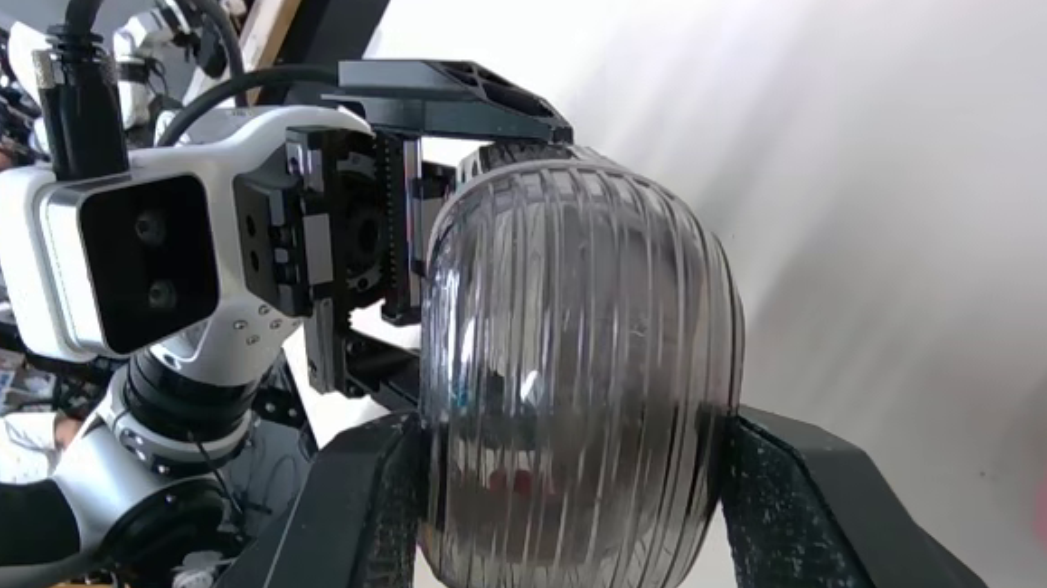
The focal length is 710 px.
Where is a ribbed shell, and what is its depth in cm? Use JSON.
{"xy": [572, 413], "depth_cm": 8.5}
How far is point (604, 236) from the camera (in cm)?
8.9
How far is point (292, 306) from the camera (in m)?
0.186
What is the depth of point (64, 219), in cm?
15.2
